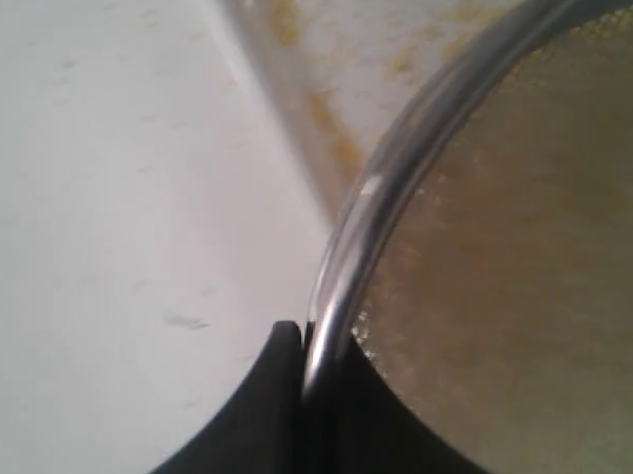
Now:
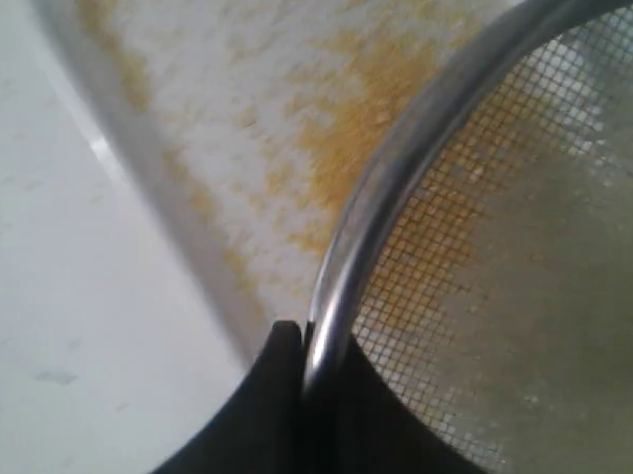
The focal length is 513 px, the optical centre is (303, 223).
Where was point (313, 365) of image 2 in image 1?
moved
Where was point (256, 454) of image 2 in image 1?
on the gripper
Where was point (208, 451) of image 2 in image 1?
on the gripper
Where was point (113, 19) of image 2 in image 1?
out of view
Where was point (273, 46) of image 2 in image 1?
out of view
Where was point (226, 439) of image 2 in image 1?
on the gripper
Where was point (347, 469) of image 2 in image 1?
on the gripper
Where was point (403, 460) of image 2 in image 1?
on the gripper
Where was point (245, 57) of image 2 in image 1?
out of view
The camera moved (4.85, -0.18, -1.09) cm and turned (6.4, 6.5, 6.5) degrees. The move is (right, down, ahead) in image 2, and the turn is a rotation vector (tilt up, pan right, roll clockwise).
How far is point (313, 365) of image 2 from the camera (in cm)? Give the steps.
In image 1: it moved, so can't triangulate
Estimated depth ≈ 8.8 cm
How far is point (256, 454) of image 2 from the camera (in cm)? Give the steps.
In image 1: it moves with the camera, so can't triangulate
Estimated depth ≈ 6.8 cm
